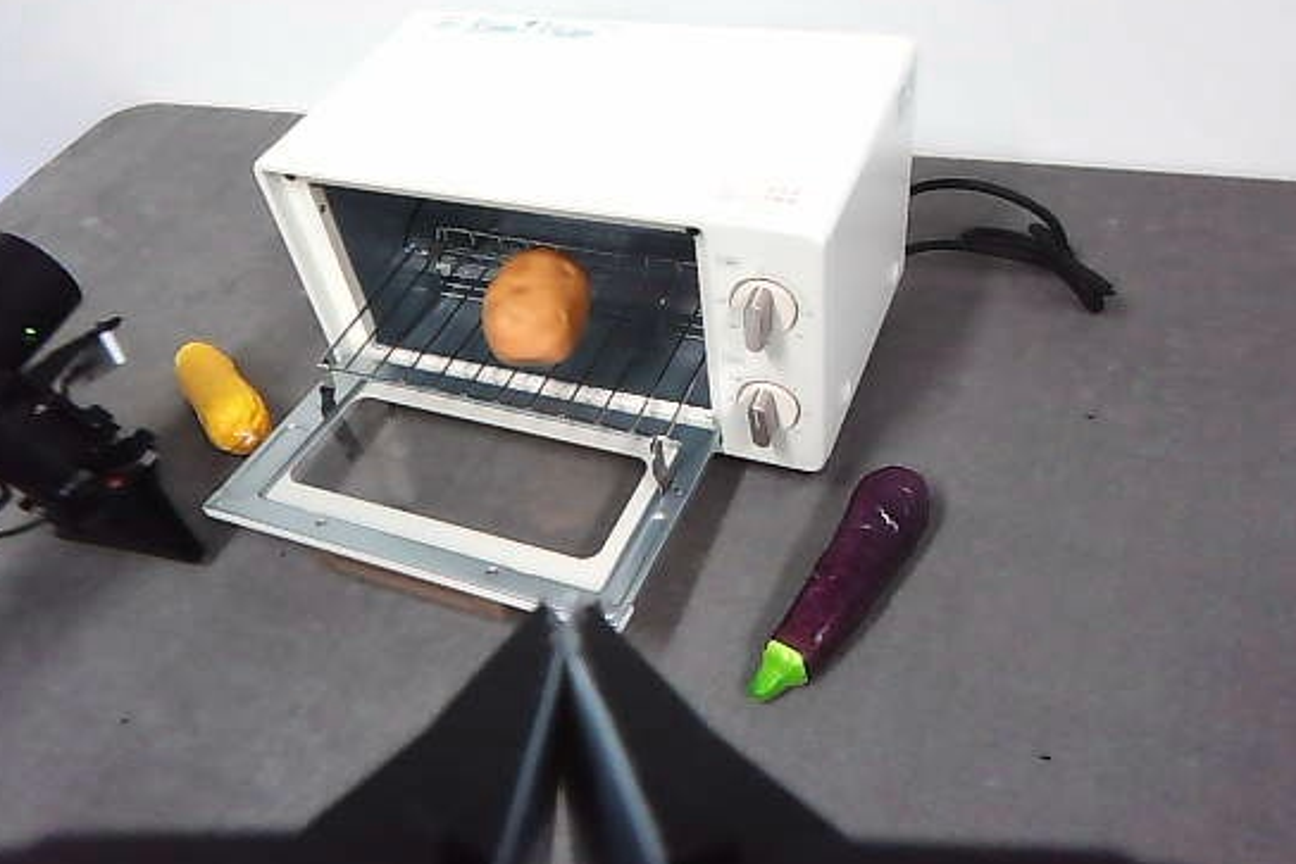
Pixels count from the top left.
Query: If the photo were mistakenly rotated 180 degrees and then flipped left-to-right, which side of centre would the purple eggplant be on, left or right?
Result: right
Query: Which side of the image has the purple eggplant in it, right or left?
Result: right
